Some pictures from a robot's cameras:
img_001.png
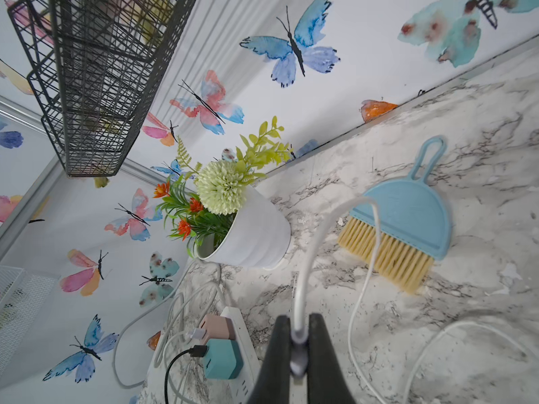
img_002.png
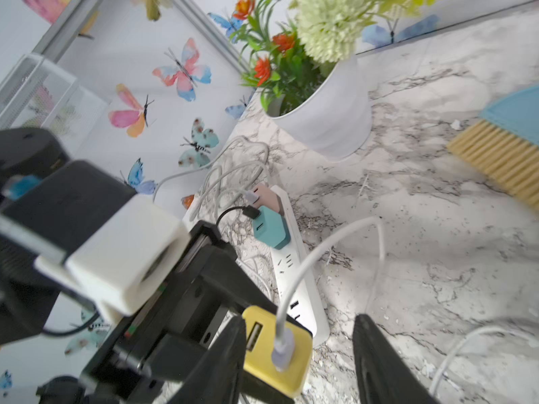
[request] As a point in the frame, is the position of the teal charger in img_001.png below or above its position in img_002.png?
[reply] below
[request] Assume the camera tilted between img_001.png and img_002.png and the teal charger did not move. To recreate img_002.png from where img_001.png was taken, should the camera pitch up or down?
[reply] down
